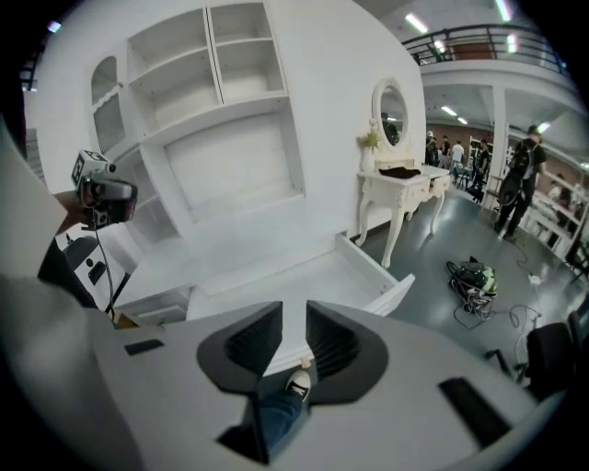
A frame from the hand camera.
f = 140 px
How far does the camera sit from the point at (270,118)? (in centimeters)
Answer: 67.5 centimeters
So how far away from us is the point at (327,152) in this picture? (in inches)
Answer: 35.3 inches
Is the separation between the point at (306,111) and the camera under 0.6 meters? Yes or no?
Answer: no
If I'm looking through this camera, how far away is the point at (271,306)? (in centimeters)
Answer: 9.4 centimeters
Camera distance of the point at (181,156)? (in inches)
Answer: 24.0 inches
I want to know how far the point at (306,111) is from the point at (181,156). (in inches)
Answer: 31.8 inches
